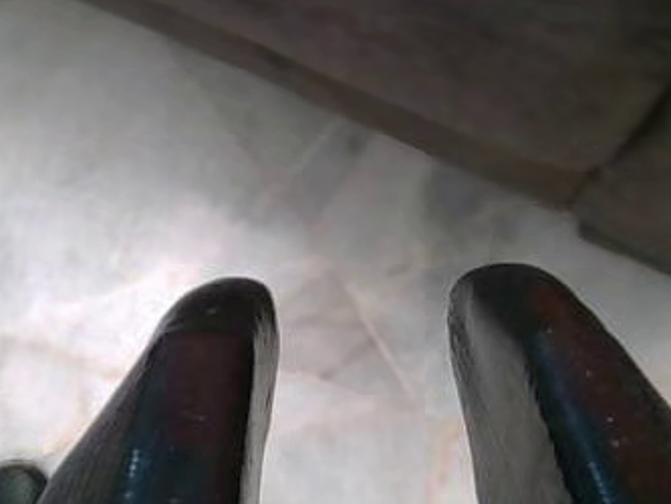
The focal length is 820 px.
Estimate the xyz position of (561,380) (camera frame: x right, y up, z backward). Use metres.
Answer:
(0.019, -0.011, -0.072)

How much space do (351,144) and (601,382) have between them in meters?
0.649

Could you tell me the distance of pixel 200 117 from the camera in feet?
2.389

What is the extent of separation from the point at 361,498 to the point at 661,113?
384 mm

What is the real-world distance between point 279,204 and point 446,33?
1.127 feet

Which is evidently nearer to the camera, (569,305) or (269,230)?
(569,305)

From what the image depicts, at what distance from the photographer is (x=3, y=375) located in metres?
0.689

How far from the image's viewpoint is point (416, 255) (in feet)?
2.254

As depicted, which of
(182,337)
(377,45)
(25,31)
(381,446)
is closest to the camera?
(182,337)

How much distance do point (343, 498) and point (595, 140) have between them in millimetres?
355

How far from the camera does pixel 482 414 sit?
0.301 feet

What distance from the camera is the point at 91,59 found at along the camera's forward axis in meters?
0.757

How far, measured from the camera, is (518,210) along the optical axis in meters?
0.688

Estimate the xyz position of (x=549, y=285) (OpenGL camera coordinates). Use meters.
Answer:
(0.023, -0.003, -0.089)

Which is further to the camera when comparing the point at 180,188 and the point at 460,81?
the point at 180,188

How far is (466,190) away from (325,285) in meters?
0.143

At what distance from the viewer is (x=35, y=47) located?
0.769 m

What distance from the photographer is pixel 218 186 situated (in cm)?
71.2

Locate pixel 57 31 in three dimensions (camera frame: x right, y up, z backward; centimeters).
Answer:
(-26.9, 21.4, -77.1)

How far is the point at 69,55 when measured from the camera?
29.95 inches

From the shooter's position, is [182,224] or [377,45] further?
[182,224]

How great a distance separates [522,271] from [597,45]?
285 millimetres

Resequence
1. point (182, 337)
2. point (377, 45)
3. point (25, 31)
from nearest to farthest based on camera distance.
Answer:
1. point (182, 337)
2. point (377, 45)
3. point (25, 31)
